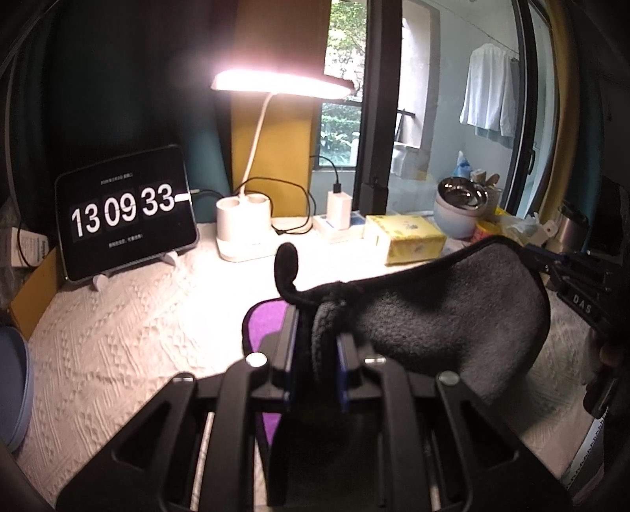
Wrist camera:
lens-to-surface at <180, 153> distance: 33.8 centimeters
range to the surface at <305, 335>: 11.2 centimeters
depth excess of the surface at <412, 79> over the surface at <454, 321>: 165.8 centimeters
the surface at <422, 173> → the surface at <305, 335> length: 247.8 centimeters
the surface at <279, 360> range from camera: 7.6 centimeters
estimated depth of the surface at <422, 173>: 215.8 centimeters
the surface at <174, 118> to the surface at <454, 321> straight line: 44.7 centimeters
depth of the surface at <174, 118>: 29.9 centimeters
